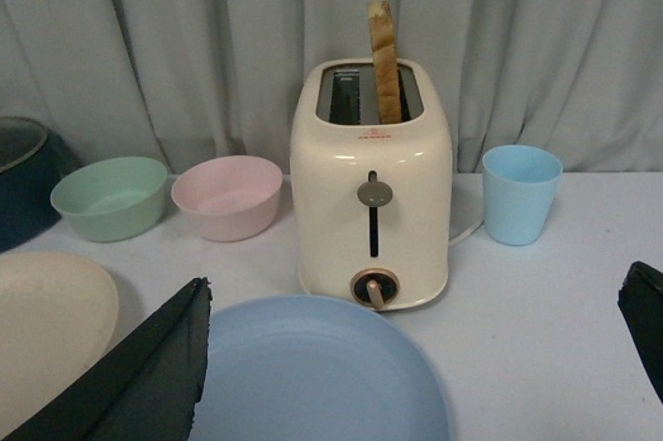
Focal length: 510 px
> Determine whether the toaster is narrower than 8.5 cm.
No.
> Can I get the width of the blue cup?
6.4 cm.
> Find the true width of the pink bowl.
11.1 cm.
> Calculate the distance from the toaster near 372,181 to the pink bowl near 225,196.
28.4 cm.
> how far apart the blue plate near 316,382 and the cream plate near 32,314
26.0 cm.
